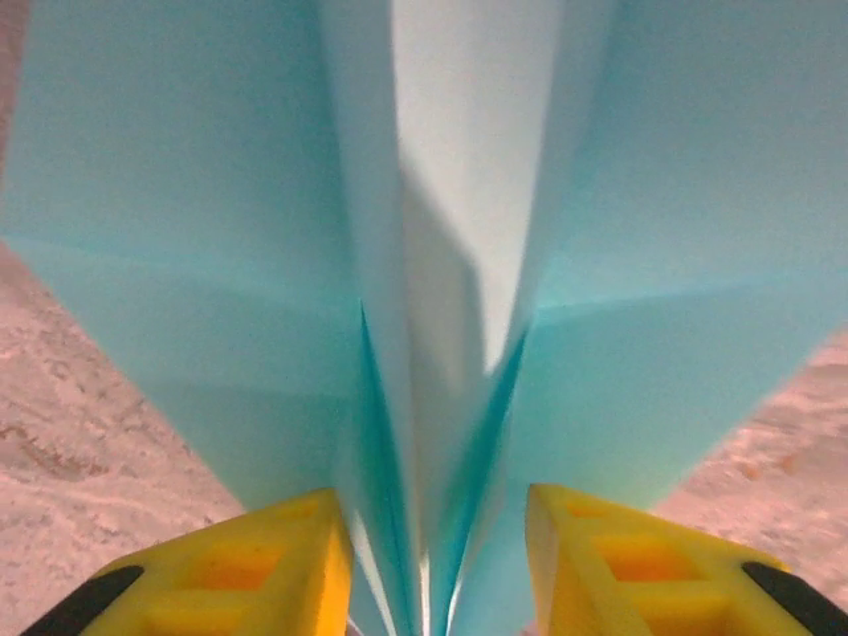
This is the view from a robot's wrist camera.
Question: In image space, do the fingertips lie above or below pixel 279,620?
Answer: Above

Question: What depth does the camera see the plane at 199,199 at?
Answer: Roughly 9.5 cm

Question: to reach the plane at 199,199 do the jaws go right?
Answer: No

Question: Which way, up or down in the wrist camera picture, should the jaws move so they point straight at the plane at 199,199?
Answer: Up

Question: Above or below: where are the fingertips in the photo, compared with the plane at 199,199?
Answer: Below

